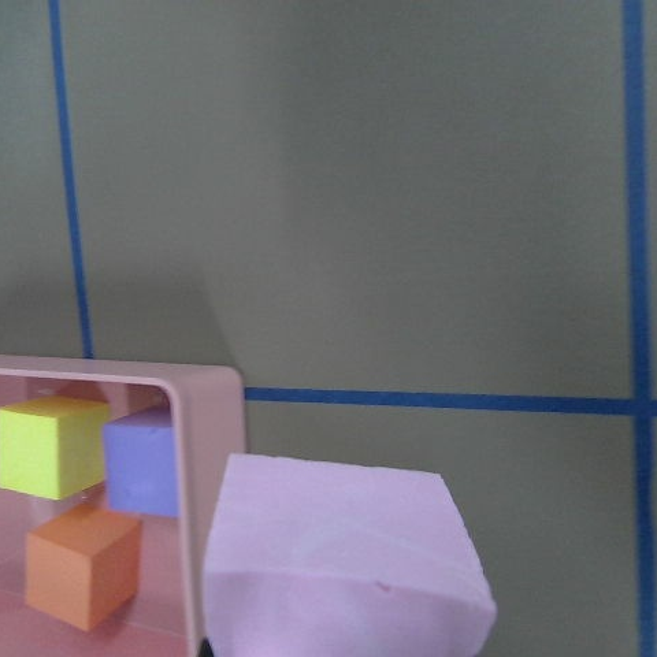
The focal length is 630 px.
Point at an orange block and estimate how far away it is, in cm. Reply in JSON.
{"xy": [82, 555], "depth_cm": 45.3}
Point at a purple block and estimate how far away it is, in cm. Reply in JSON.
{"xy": [336, 560], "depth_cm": 11.6}
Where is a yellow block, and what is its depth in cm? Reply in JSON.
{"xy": [49, 437], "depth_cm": 45.6}
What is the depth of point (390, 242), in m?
0.408
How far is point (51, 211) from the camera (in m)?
0.515
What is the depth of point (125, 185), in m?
0.484
